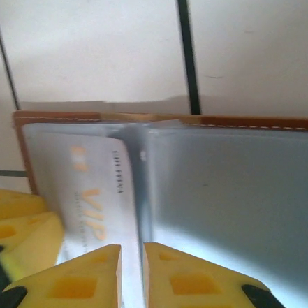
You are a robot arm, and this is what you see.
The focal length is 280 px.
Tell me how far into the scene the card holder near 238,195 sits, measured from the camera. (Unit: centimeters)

8.8 cm or so.

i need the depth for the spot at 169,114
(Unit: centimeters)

That's 10.3 cm.

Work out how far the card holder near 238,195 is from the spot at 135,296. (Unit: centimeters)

Looks like 6.6 cm.

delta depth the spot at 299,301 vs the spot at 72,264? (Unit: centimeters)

Around 2.2 cm deeper.

